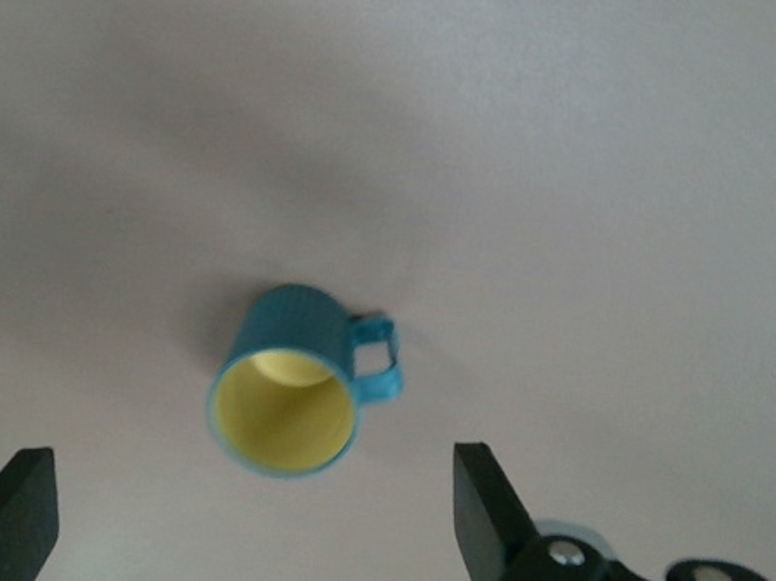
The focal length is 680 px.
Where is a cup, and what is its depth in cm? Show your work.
Location: (286, 400)
Edge pixels: (265, 473), (345, 309)
Size in pixels = √((345 - 265)² + (473 - 309)²) = 182 px
True size ≈ 11.0 cm
Depth = focal length · true size / size in pixels = 680 · 11.0 / 182 = 41.1 cm
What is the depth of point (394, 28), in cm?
39.5
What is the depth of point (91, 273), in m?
0.456
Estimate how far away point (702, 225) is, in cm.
40.8
